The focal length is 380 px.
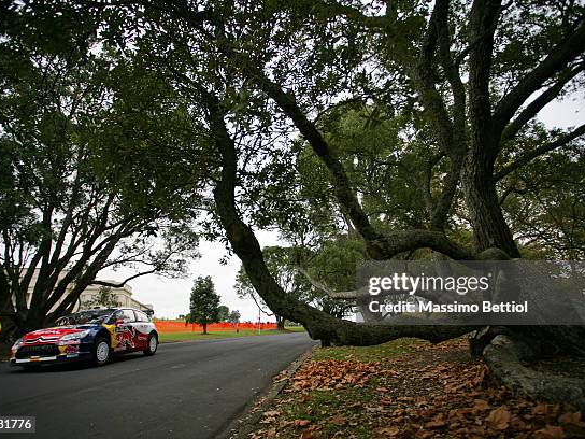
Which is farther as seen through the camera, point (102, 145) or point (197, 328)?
point (197, 328)

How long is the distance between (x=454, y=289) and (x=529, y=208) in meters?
14.5

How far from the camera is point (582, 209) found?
1745cm

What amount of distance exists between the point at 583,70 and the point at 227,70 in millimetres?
7668

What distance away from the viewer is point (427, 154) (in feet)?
45.5

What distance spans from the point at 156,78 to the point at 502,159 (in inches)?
433

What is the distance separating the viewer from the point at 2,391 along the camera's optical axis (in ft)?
24.4

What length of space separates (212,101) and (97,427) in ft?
16.4

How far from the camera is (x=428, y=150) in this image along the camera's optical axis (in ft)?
45.1

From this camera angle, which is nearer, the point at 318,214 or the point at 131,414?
the point at 131,414

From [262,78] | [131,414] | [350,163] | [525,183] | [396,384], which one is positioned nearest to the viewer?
[262,78]

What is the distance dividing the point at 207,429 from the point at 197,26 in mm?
5603

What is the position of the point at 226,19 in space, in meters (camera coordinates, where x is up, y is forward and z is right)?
(2.98, 5.68, -0.99)

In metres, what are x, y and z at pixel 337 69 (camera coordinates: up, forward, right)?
(2.49, 6.29, 0.74)

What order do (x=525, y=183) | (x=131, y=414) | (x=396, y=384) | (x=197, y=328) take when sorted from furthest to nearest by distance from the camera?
(x=197, y=328), (x=525, y=183), (x=396, y=384), (x=131, y=414)

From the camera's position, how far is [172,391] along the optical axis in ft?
24.2

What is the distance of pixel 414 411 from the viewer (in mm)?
4931

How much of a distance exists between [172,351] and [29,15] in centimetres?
1429

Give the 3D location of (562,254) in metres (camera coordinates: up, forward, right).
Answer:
(-1.81, 19.53, 14.03)

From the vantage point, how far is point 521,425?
370 centimetres

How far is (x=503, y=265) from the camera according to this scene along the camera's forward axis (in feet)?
21.6

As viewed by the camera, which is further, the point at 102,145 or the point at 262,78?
the point at 102,145

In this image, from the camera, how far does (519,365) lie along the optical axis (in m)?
5.39
